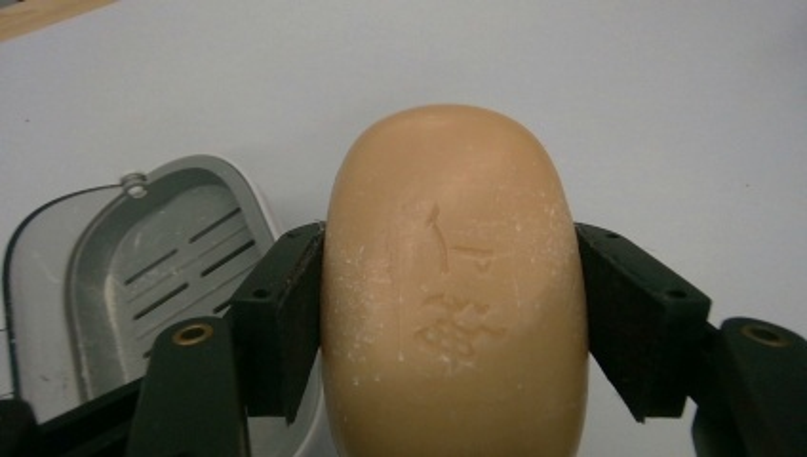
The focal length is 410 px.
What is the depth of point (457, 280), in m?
0.075
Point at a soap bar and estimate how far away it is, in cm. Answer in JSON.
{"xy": [455, 343], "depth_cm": 7.2}
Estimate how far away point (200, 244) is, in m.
0.164
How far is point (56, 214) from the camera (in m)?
0.147
